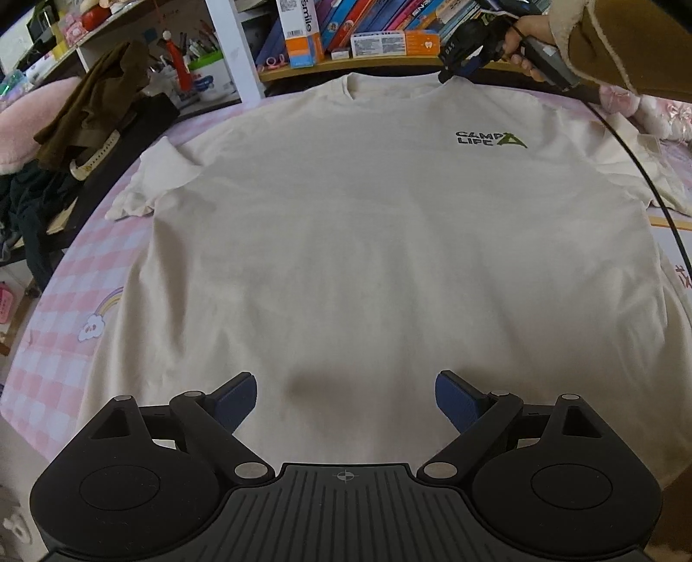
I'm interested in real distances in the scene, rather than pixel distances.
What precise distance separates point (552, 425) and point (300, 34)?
0.564 m

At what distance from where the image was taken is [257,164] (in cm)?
32.6

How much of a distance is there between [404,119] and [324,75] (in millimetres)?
255

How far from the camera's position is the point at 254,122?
40.7 centimetres

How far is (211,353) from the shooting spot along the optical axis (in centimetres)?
19.5

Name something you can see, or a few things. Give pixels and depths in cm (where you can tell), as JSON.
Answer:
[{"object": "pink checked bed sheet", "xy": [56, 346]}, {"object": "black cable", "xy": [646, 177]}, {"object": "brown garment", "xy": [100, 113], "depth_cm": 34.3}, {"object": "cream T-shirt", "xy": [346, 225], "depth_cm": 24.3}]

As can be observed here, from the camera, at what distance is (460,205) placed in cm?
23.9

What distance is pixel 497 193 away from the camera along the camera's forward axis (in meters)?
0.241

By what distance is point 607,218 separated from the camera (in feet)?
0.685

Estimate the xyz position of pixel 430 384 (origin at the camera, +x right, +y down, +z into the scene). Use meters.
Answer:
(0.044, 0.047, 0.165)

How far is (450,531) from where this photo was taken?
0.135ft

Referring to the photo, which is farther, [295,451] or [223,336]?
[223,336]

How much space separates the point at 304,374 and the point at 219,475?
0.390 ft

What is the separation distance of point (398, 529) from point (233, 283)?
21.0 centimetres

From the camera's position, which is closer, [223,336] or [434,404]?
[434,404]

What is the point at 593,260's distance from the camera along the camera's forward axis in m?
0.188

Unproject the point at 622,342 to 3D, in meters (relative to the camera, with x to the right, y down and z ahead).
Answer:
(0.178, 0.029, 0.151)

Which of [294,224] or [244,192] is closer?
[294,224]
